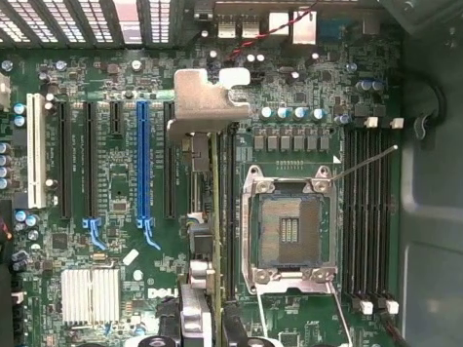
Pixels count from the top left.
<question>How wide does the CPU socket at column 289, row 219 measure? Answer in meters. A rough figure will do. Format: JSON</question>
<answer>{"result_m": 0.08}</answer>
